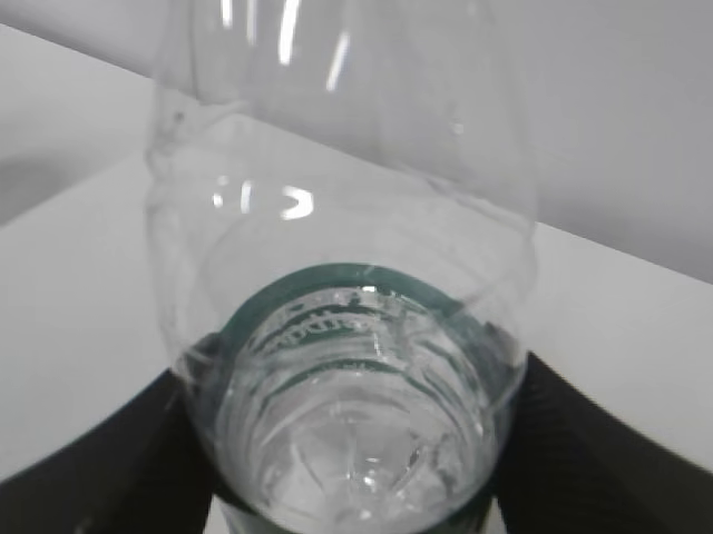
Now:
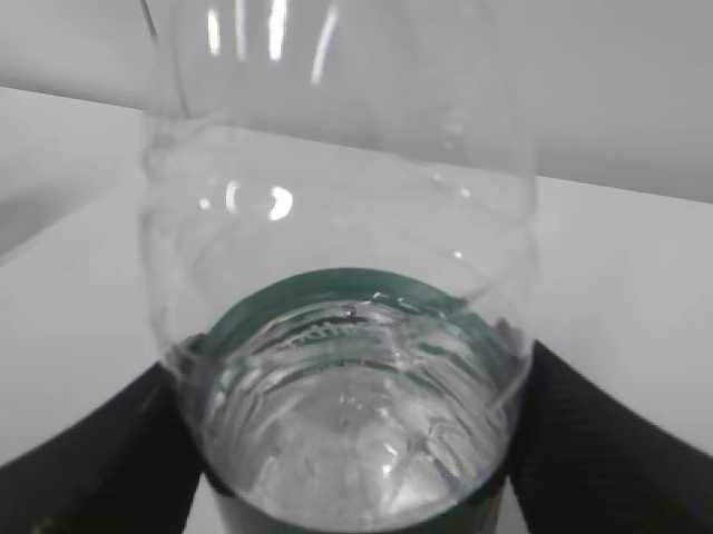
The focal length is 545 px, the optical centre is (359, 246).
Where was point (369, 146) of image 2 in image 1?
[375, 156]
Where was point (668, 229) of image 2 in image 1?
[635, 289]
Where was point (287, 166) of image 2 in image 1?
[296, 165]
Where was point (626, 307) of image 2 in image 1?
[587, 359]
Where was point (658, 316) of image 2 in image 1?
[613, 372]
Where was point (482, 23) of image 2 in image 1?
[500, 70]
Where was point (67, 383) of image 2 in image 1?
[83, 361]
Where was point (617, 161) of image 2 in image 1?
[600, 215]
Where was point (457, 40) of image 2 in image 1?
[474, 79]
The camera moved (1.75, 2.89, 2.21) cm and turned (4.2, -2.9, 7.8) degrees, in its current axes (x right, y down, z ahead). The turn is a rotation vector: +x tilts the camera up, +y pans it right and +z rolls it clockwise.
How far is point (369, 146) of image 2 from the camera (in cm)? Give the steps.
Match in image 1: (375, 156)
Lens distortion: small
Corrected for the turn = (375, 156) rotated by (-4.2, 2.9, -7.8) degrees = (393, 193)
Disparity in y = 193 - 146 = 47 px
Pixels from centre = 193 - 246 = -53 px
Depth = (focal length * move down - pixels from centre * move ahead) / disparity = (545 * 2.89 - (-53) * 2.21) / 47 = (1575.05 - (-117.13)) / 47 = 1692.18 / 47 = 36.0 cm
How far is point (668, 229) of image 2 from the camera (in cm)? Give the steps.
Match in image 1: (635, 289)
Lens distortion: small
Corrected for the turn = (635, 289) rotated by (-4.2, 2.9, -7.8) degrees = (679, 290)
Disparity in y = 290 - 229 = 61 px
Pixels from centre = 290 - 246 = 44 px
Depth = (focal length * move down - pixels from centre * move ahead) / disparity = (545 * 2.89 - 44 * 2.21) / 61 = (1575.05 - 97.24) / 61 = 1477.81 / 61 = 24.2 cm
